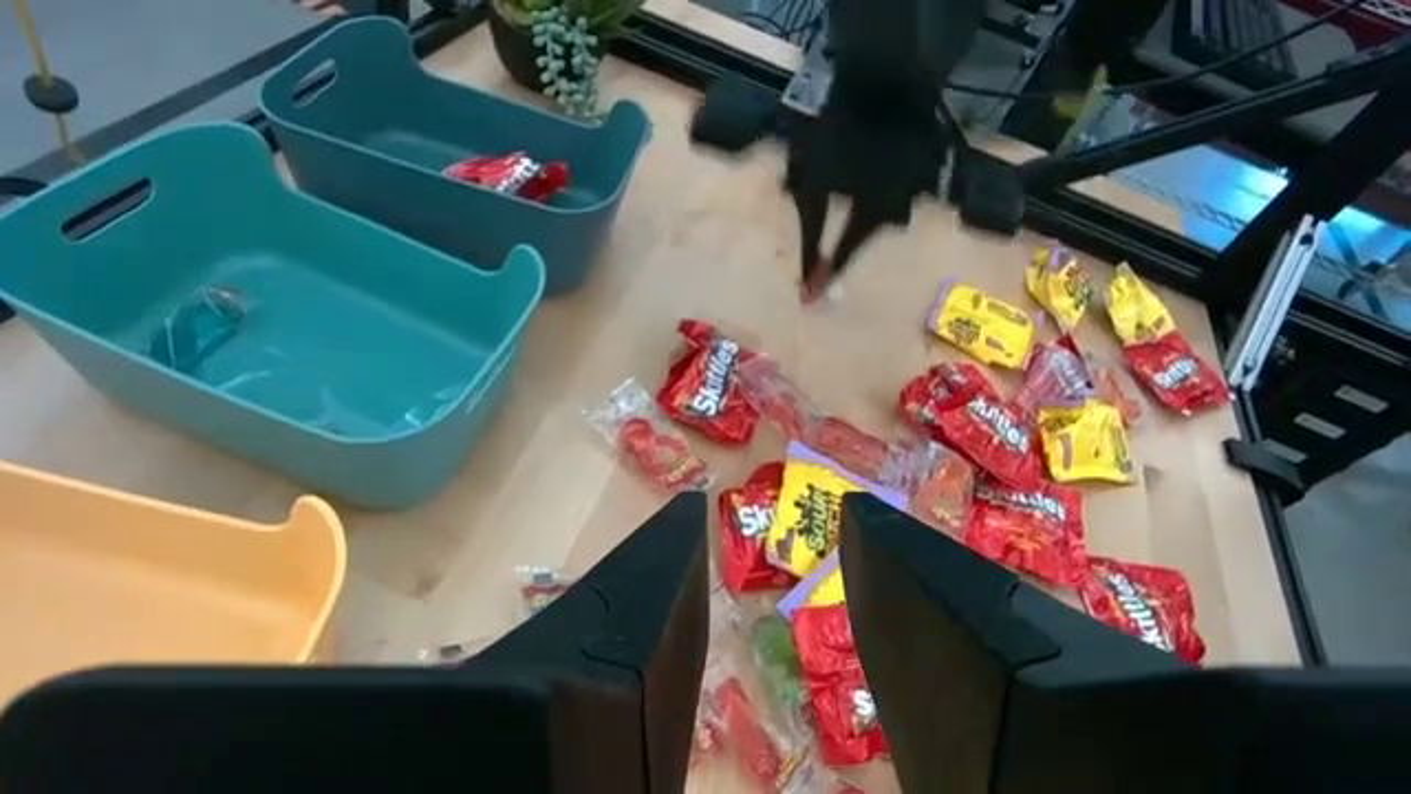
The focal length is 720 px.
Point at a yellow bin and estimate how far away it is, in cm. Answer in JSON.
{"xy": [144, 581], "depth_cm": 28.6}
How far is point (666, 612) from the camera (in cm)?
7.1
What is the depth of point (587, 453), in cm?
38.7
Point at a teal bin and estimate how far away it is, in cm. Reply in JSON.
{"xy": [340, 334], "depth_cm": 38.9}
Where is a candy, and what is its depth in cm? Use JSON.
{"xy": [1134, 594], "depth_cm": 40.8}
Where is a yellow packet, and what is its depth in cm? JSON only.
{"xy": [973, 320], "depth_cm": 54.1}
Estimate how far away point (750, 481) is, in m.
0.389
